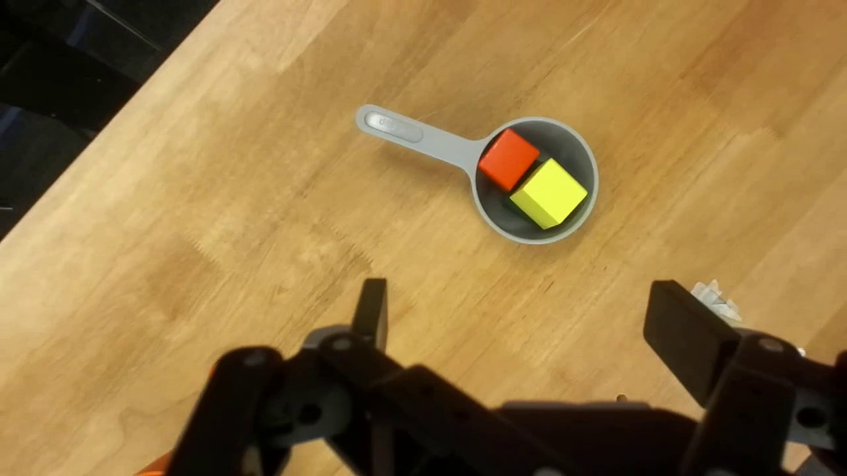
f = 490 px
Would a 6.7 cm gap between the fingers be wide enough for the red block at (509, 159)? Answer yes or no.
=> yes
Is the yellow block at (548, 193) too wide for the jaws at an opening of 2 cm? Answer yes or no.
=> yes
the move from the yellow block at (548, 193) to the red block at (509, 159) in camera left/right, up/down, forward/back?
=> left by 2.5 cm / up by 2.3 cm / forward by 0.4 cm
